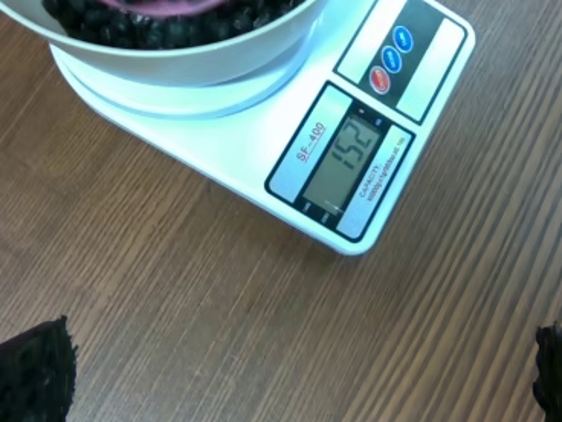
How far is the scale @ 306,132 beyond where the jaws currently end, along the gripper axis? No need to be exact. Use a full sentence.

The scale @ 306,132 lies ahead of the gripper tips, along the gripper axis, by 17 cm.

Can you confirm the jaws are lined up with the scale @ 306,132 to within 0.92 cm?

no

